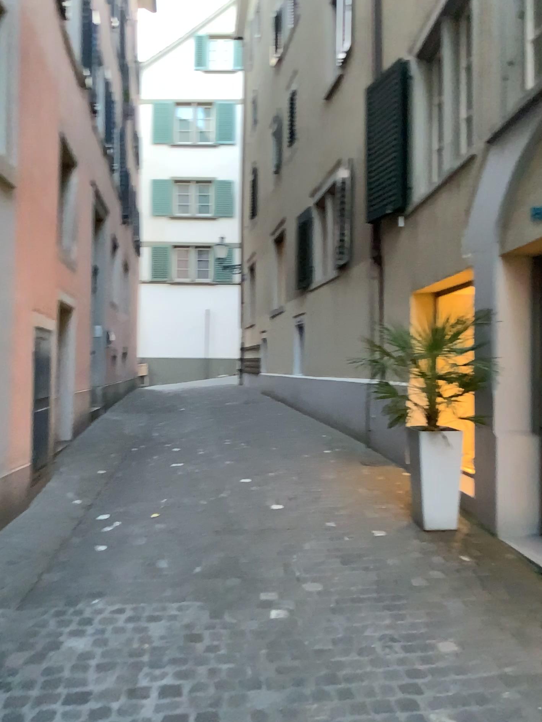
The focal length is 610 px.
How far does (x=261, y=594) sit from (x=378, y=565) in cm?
81

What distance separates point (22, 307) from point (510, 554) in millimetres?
3650

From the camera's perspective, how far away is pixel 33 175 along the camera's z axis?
4.48 metres

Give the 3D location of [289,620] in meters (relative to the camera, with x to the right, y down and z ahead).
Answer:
(0.09, 1.25, 2.98)

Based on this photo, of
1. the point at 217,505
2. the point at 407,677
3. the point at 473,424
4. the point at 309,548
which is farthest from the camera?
the point at 217,505

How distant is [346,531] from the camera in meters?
4.29

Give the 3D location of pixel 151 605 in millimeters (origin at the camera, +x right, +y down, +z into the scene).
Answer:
(-606, 1246, 3125)

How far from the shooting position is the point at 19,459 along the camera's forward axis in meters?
4.44

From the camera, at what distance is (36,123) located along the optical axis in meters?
4.55

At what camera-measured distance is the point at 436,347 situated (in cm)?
423

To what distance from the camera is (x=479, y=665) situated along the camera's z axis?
2558 millimetres

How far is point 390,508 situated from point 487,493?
786mm

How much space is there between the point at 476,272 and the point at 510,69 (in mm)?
1414

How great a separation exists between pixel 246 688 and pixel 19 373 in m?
2.81

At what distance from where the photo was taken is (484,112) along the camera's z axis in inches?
171

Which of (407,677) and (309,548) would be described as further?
(309,548)

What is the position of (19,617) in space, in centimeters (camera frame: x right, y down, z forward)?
(-121, 124, 296)

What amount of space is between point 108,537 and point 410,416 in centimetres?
226

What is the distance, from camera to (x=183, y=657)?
263 cm

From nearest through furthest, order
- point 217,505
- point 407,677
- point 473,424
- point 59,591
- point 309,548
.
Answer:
1. point 407,677
2. point 59,591
3. point 309,548
4. point 473,424
5. point 217,505

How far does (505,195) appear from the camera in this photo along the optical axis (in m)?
4.14

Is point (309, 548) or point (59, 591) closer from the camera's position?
point (59, 591)
